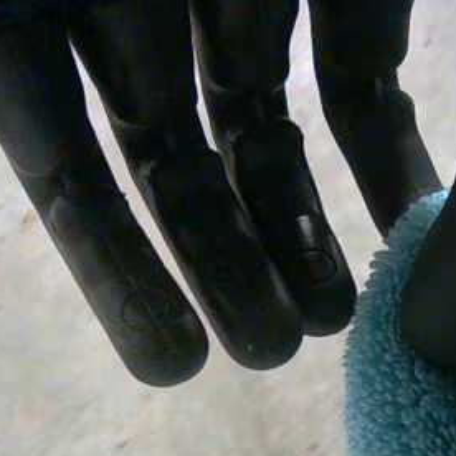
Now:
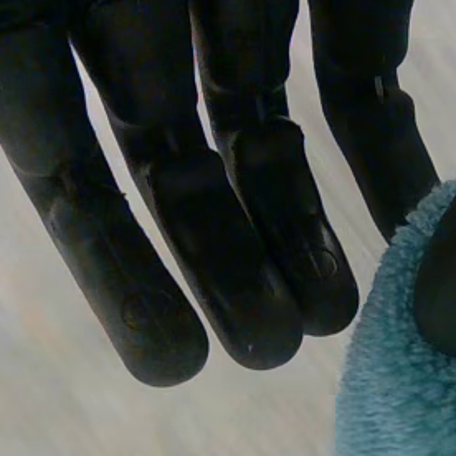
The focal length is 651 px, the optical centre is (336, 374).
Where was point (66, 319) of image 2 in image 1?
out of view
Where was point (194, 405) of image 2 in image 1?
out of view
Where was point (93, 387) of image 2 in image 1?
out of view
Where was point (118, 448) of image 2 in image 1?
out of view
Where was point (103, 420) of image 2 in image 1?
out of view
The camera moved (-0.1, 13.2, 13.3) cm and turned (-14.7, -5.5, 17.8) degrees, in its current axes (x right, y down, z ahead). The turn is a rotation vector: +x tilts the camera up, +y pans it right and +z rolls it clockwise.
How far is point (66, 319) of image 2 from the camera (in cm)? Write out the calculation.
Match in image 1: out of view, so can't triangulate
Estimated depth ≈ 58.2 cm
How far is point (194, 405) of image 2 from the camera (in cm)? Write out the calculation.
Match in image 1: out of view, so can't triangulate
Estimated depth ≈ 59.8 cm
